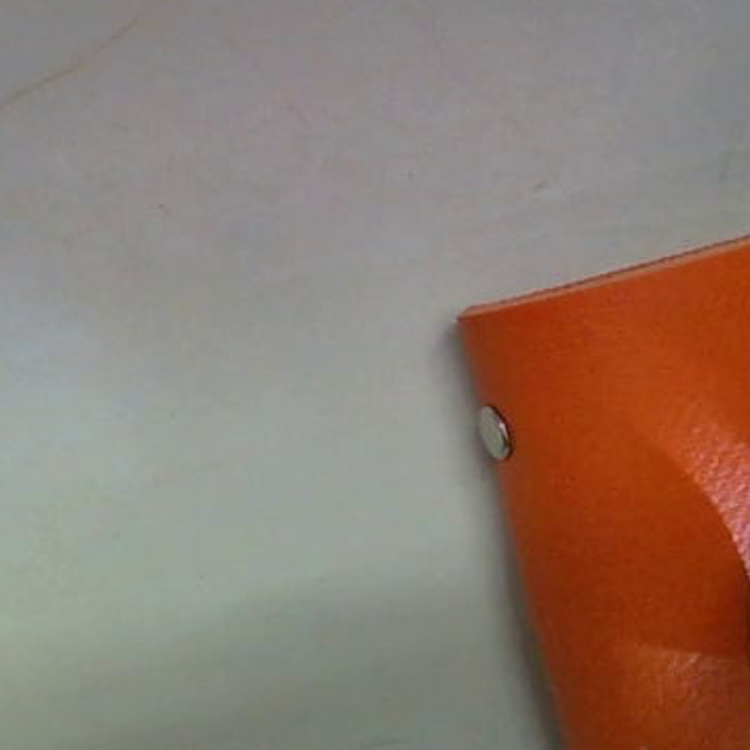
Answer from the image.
The gripper should point straight at the orange cover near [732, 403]. How far must it move in each in-plane direction?
Right: 45 millimeters, up: 20 millimeters.
How far in the gripper's pointing direction does the orange cover lie beyond the fingertips?
8 millimeters.
